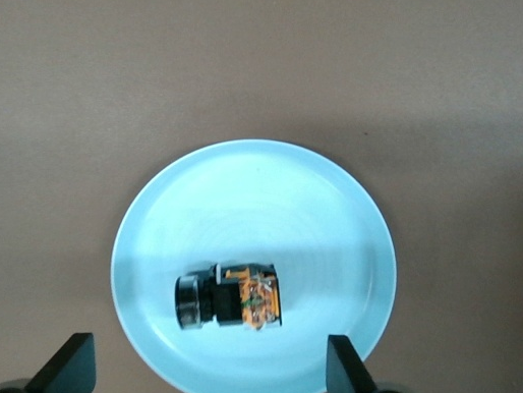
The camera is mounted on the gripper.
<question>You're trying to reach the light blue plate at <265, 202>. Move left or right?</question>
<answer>Right, that's it.</answer>
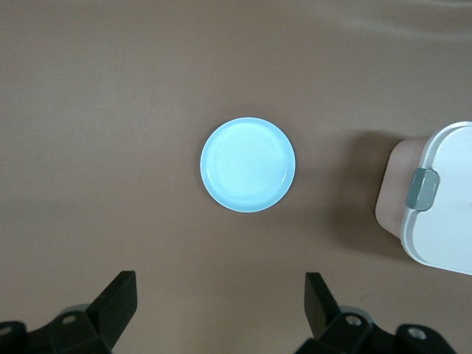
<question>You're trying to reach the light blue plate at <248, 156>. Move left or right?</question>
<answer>Right, that's it.</answer>
